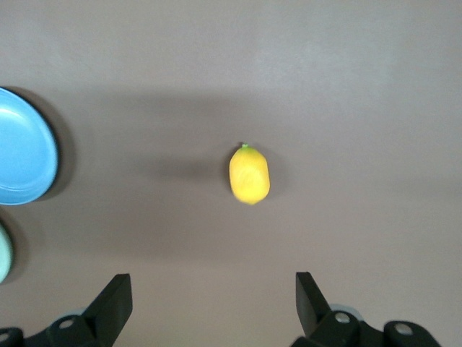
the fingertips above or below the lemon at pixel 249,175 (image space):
Below.
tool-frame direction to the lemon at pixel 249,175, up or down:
Up.
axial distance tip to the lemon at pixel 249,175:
9.6 inches.
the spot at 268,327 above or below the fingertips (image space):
Below.
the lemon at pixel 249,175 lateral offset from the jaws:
1.5 inches to the right.
